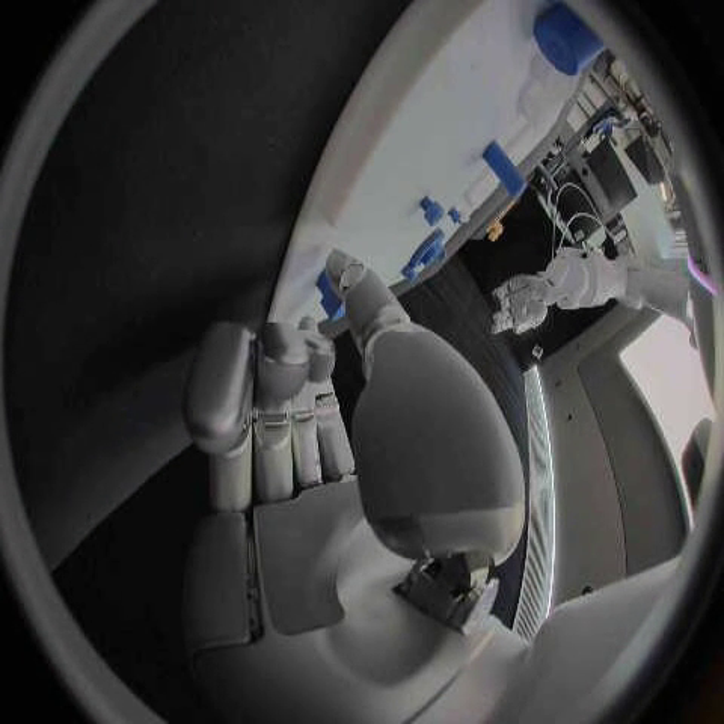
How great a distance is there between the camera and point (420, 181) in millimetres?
95

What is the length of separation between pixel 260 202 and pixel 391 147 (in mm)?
55

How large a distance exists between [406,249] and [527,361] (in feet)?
11.171

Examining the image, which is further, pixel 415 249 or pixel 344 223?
pixel 415 249

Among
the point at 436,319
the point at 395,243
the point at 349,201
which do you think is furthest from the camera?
the point at 436,319

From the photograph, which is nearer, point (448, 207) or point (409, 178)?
point (409, 178)

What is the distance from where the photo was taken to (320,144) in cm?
6.2

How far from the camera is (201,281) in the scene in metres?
0.073

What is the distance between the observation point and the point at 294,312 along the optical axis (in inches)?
6.06

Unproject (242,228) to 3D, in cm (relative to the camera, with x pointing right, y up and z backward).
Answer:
(-4.8, 4.5, -7.0)

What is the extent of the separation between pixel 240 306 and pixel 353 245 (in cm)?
8.2

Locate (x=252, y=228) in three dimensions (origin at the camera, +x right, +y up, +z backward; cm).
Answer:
(-4.5, 4.7, -7.4)

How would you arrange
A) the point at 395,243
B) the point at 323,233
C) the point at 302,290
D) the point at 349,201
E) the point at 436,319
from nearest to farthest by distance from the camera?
the point at 349,201, the point at 323,233, the point at 302,290, the point at 395,243, the point at 436,319

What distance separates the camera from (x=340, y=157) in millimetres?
63

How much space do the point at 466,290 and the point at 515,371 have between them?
109.1 cm

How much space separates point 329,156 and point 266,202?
0.030 m

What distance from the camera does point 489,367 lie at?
1.566m

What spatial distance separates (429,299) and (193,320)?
4.750 feet

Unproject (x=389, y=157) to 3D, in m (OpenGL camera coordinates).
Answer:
(0.013, 0.066, -0.065)

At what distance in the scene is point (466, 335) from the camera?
151.3cm

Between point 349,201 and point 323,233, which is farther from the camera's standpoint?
point 323,233

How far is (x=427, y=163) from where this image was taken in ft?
0.274

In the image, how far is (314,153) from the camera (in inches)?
2.53
